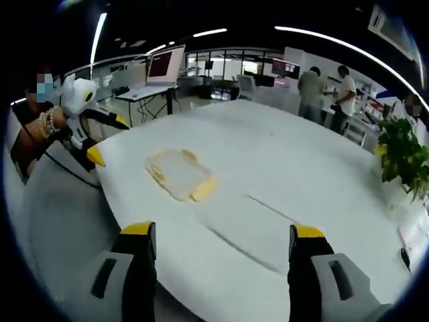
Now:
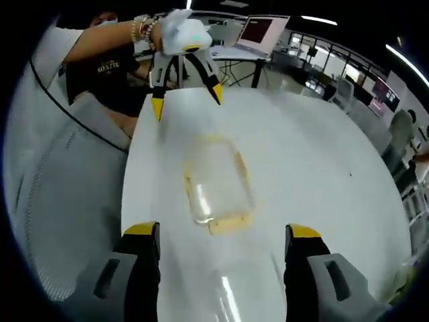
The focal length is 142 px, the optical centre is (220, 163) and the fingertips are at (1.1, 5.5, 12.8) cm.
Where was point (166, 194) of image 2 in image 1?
[147, 194]
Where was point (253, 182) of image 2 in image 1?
[204, 161]
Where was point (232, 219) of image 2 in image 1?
[203, 185]
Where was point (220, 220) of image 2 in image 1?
[196, 188]
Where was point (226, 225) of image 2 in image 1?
[202, 191]
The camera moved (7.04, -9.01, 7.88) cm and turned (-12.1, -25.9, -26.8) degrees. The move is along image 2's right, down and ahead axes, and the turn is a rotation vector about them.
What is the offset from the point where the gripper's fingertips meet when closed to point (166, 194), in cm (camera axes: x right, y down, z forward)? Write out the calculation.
In image 1: (147, 194)
Lens distortion: too large to triangulate
Depth by eye ≈ 22.8 cm
Right of the camera ≈ -9.2 cm
Down from the camera ≈ 5.3 cm
Offset = (right, down, depth) − fingertips = (-9.2, 5.3, 22.8) − (1.1, 5.5, 12.8) = (-10.3, -0.2, 10.0) cm
Would closing now pinch that exact spot? no
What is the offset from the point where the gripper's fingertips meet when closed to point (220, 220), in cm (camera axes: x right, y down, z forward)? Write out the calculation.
In image 1: (196, 188)
Lens distortion: small
Without the rotation = (196, 188) rotated by (12.1, 25.9, 26.8) degrees = (257, 160)
Disparity in y = 160 − 220 = -60 px
Pixels from centre = 160 − 163 = -3 px
Depth = (focal length × move down − pixels from centre × move ahead) / disparity = (142 × (-9.01) − (-3) × 7.88) / (-60) = (-1279.42 − (-23.64)) / (-60) = -1255.78 / (-60) = 20.9 cm
Right of the camera ≈ 0.0 cm
Down from the camera ≈ 8.9 cm
Offset = (right, down, depth) − fingertips = (0.0, 8.9, 20.9) − (1.1, 5.5, 12.8) = (-1.1, 3.4, 8.1) cm
Would closing now pinch that exact spot? no
